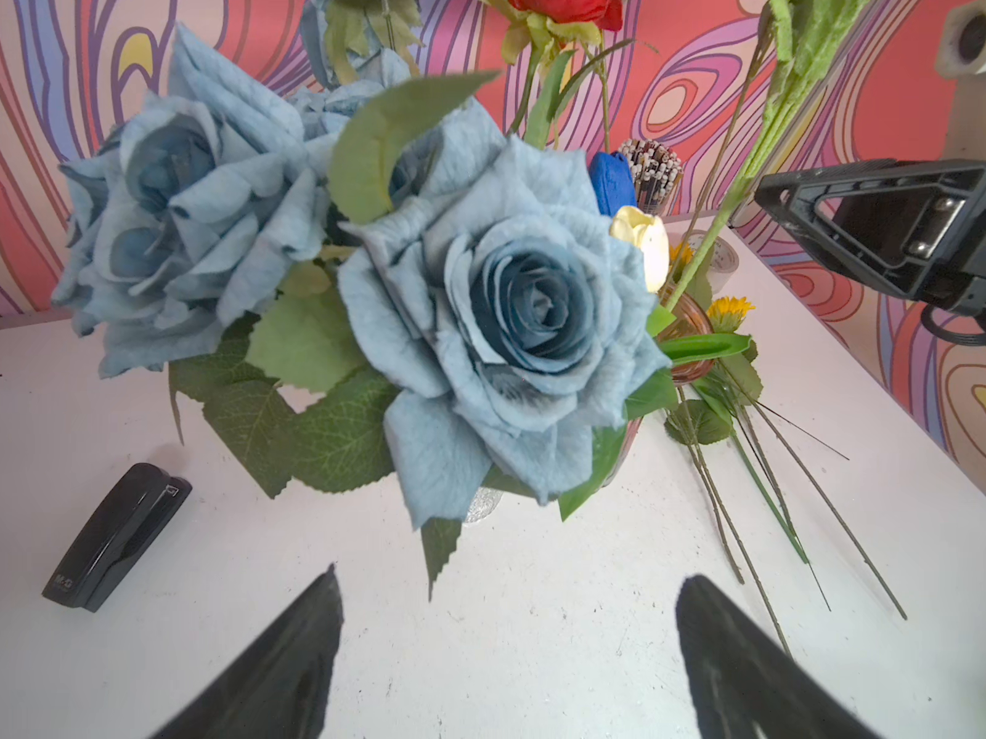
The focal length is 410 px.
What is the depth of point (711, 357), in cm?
25.5
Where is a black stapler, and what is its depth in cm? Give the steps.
Location: (132, 514)
Opposite edges: (89, 518), (138, 557)
Apparent span = √((138 − 89)² + (557 − 518)²) = 63 px
Physical span ≈ 4.7 cm
Depth = focal length × physical span / apparent span = 410 × 4.7 / 63 = 30.6 cm
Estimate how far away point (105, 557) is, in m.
0.318
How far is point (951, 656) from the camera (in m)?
0.419
